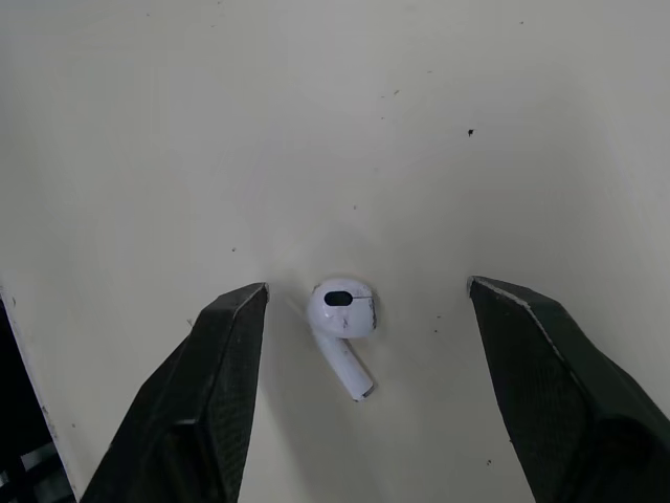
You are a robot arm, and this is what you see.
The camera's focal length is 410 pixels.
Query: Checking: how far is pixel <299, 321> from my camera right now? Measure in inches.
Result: Around 4.3 in.
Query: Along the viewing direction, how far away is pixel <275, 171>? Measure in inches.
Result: Around 4.3 in.
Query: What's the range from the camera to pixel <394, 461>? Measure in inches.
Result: Around 4.3 in.
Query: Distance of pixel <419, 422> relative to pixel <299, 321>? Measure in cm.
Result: Around 4.1 cm.
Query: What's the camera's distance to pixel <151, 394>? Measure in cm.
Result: Around 6.4 cm.
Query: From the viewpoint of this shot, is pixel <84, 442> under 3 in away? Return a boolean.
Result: False
